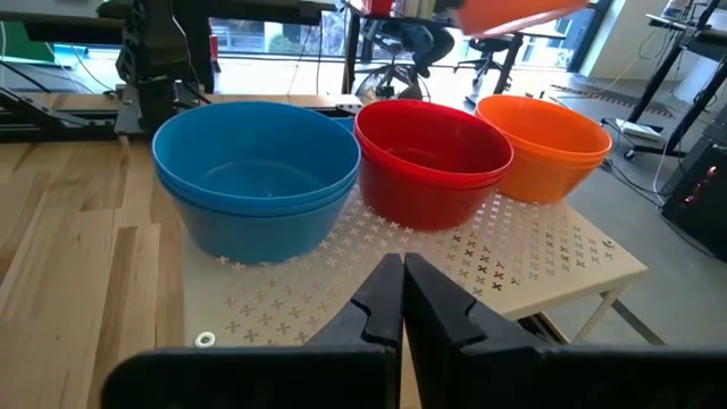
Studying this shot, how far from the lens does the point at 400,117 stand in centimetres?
31.2

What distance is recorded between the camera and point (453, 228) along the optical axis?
0.898ft

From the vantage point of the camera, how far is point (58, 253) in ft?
1.26

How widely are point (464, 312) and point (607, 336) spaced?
1.71 meters

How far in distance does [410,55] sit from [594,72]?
8.683 feet

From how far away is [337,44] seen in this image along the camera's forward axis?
3257mm

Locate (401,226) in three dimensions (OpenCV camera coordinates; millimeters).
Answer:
(23, 15, 267)

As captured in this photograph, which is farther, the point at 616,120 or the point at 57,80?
the point at 616,120

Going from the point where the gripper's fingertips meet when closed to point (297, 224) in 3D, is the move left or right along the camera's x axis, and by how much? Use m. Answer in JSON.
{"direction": "left", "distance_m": 0.049}

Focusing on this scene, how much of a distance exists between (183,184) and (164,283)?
9.79 inches

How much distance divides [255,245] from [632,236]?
7.864ft

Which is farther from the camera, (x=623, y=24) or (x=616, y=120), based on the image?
(x=623, y=24)

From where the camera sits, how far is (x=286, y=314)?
194 mm

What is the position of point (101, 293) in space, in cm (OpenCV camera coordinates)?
(-26.0, 8.6, 35.4)

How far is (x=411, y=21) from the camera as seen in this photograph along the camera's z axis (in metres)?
2.22

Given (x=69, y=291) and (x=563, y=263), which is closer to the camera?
(x=563, y=263)

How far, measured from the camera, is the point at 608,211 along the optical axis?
2.22 meters

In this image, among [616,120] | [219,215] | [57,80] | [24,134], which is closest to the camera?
[219,215]

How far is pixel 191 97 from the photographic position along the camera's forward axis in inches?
24.63

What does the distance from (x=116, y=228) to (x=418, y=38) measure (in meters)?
2.90

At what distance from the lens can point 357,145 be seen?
0.748ft

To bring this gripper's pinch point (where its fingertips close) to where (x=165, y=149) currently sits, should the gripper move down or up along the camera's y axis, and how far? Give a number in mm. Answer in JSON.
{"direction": "up", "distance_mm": 50}

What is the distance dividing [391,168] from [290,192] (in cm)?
7.5

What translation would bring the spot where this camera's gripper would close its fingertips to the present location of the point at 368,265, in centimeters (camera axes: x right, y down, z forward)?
(-1.2, 1.9, 12.3)

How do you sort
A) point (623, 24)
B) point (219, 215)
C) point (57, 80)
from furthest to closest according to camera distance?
point (623, 24) > point (57, 80) > point (219, 215)

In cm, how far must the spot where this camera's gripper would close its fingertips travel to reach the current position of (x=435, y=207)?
13.8

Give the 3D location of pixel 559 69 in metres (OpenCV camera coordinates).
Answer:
(2.397, -1.715, 4.648)
